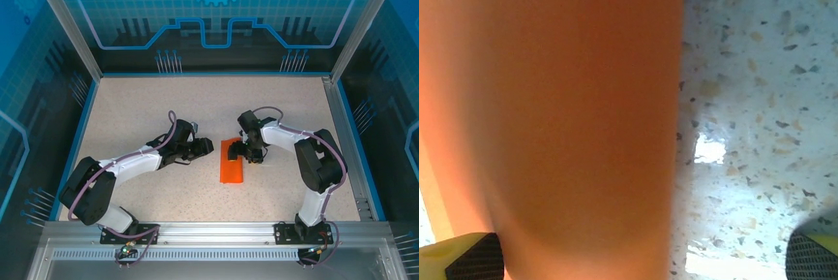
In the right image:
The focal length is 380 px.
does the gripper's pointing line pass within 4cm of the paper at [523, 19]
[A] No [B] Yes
[A]
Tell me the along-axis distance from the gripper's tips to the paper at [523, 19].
0.6cm
